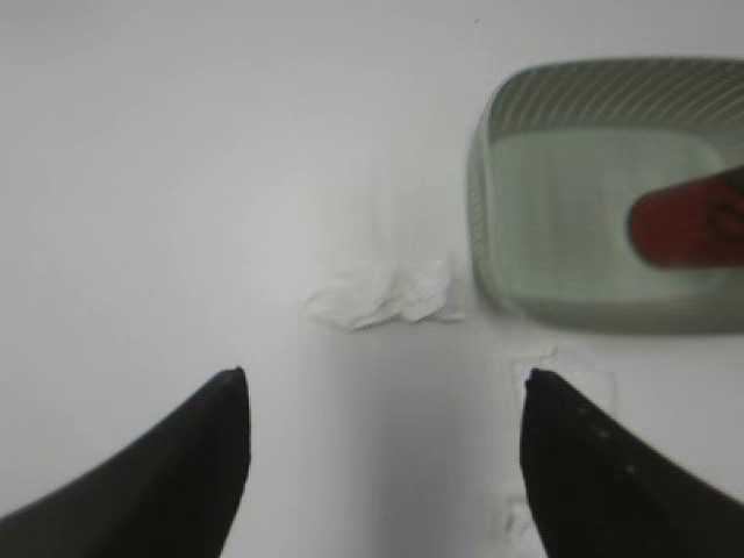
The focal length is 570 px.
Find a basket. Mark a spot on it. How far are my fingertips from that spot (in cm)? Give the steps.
Where the fingertips would meet: pixel (386, 417), depth ≈ 12.0 cm
Basket: pixel (488, 231), depth ≈ 38.7 cm
Ahead = object depth - fingertip depth = 38.7 - 12.0 = 26.7 cm
Right of the fingertips ≈ 7.5 cm
Down from the fingertips ≈ -5.3 cm
Total distance = √(ahead² + right² + down²) = √(26.7² + 7.5² + (-5.3)²) = 28.2 cm
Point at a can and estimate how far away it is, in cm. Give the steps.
Location: (692, 227)
Edges: (685, 183), (685, 266)
Size in pixels = 266 - 183 = 83 px
Real size ≈ 5.4 cm
Depth = focal length × real size / size in pixels = 570 × 5.4 / 83 = 37.1 cm
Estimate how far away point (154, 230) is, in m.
0.37
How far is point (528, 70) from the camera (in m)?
0.36
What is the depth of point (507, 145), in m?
0.39
